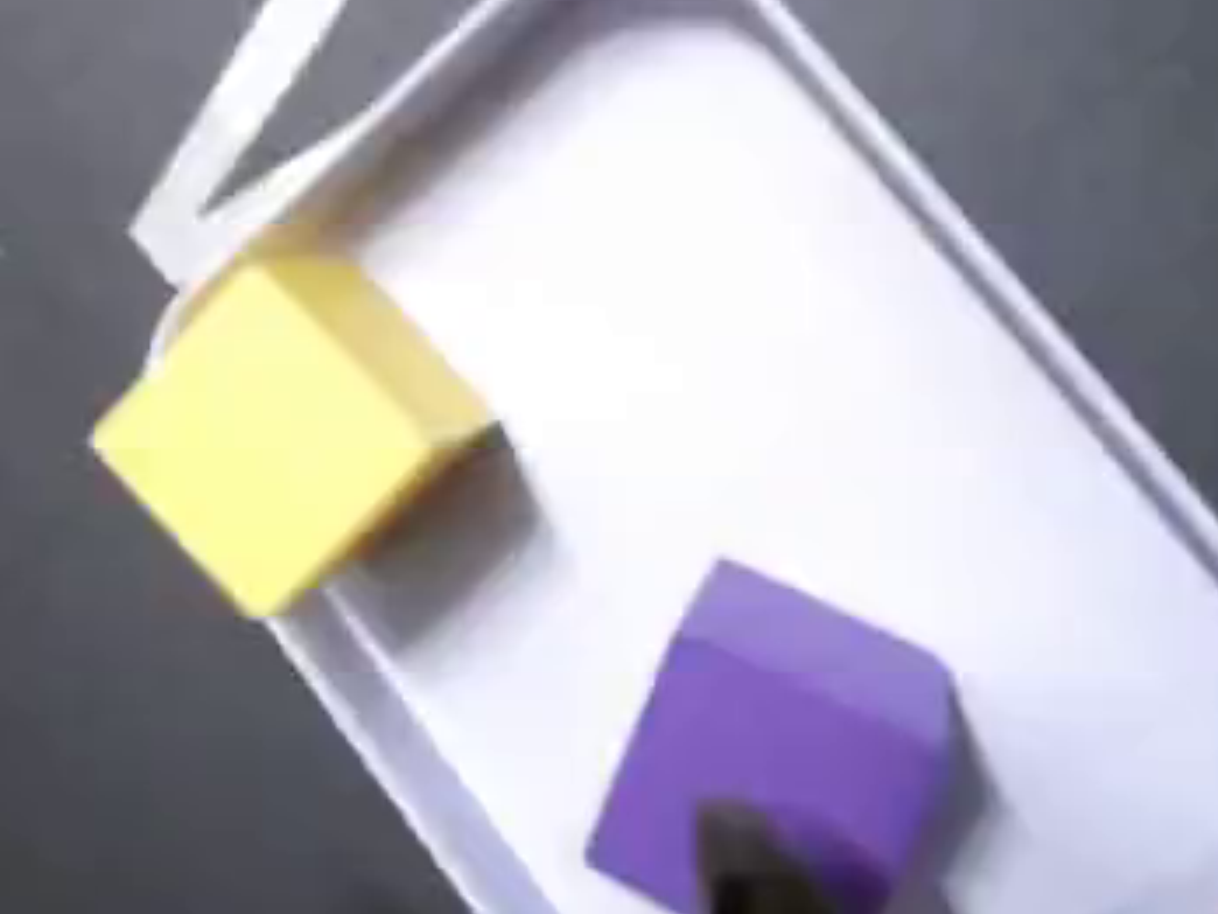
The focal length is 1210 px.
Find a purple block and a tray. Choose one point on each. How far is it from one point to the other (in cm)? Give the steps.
Purple block: pixel (789, 740), depth ≈ 11.6 cm
Tray: pixel (894, 302), depth ≈ 13.4 cm
Gap across the image ≈ 4.5 cm
Depth gap = 13.4 - 11.6 = 1.8 cm
Straight-line distance = √(gap across the image² + depth gap²) = √(4.5² + 1.8²) = 4.8 cm
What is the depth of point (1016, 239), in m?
0.131
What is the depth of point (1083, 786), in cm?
13.4
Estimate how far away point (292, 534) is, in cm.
13.2
